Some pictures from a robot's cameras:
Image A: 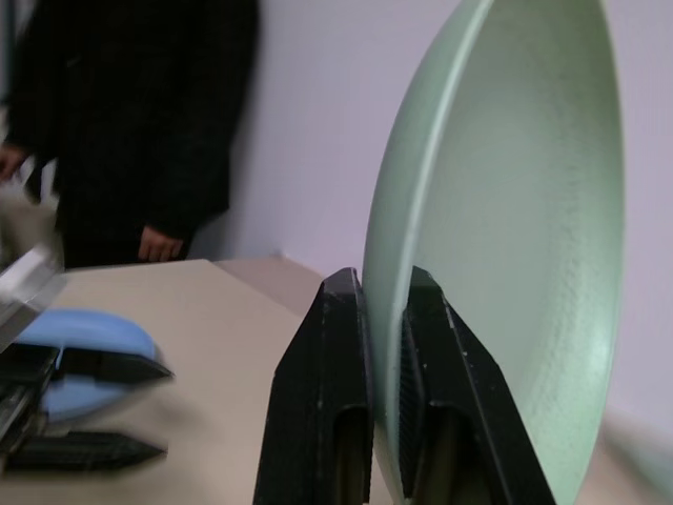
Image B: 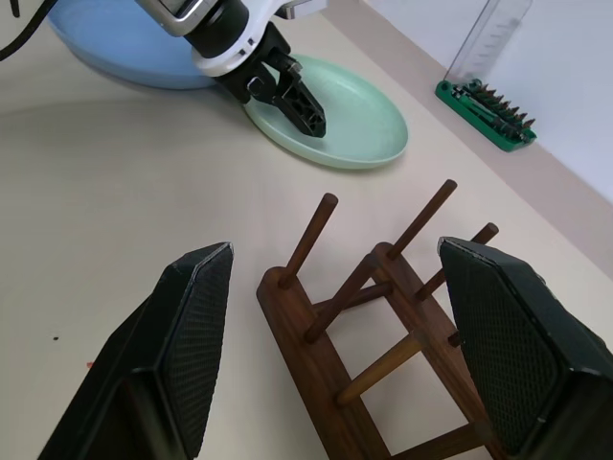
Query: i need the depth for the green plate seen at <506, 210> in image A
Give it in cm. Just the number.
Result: 16.0
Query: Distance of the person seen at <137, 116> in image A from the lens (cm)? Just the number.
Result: 88.0
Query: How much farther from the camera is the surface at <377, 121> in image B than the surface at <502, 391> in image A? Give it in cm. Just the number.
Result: 39.6
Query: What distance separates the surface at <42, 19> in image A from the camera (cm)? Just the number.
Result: 87.8
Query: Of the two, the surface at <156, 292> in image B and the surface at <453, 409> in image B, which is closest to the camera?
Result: surface at <156, 292> in image B
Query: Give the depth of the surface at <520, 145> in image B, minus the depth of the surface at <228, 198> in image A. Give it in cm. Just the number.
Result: -51.2
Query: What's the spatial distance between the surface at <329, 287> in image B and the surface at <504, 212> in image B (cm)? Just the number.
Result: 26.3
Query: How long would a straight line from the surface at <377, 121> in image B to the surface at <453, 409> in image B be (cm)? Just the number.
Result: 33.1
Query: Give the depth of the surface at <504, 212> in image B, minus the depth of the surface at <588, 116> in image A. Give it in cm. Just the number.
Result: 25.4
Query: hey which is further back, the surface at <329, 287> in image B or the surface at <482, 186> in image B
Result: surface at <482, 186> in image B
